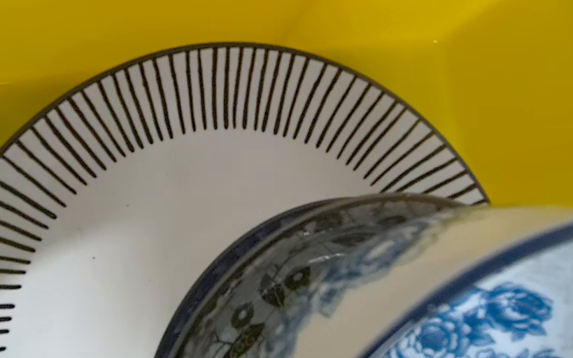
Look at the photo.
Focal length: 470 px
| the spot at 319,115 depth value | 174 mm |
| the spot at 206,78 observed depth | 155 mm |
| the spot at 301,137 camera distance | 178 mm |
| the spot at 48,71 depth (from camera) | 177 mm |
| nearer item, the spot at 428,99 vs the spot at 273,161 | the spot at 273,161 |
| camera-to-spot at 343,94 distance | 169 mm |
